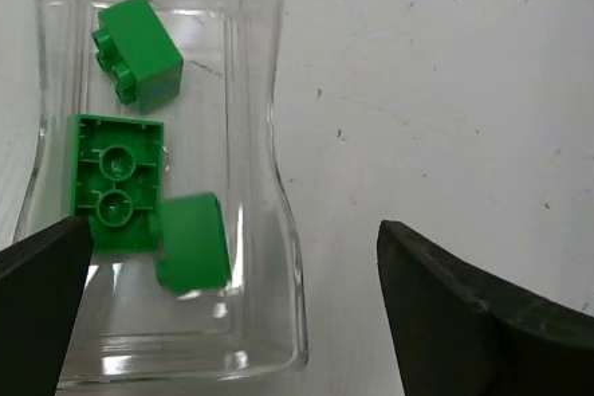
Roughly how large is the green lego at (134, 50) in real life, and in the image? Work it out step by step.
Real size ~ 4.3 cm
Opposite edges: (110, 7), (165, 103)
Size in pixels = sqrt((165 - 110)**2 + (103 - 7)**2) = 111 px
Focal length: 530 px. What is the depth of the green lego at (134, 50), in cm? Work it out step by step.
Depth = focal length * real size / size in pixels = 530 * 4.3 / 111 = 20.5 cm
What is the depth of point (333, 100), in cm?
25.8
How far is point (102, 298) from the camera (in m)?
0.201
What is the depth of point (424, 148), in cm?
26.9
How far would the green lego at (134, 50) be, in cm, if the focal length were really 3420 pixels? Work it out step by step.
Depth = focal length * real size / size in pixels = 3420 * 4.3 / 111 = 132.5 cm
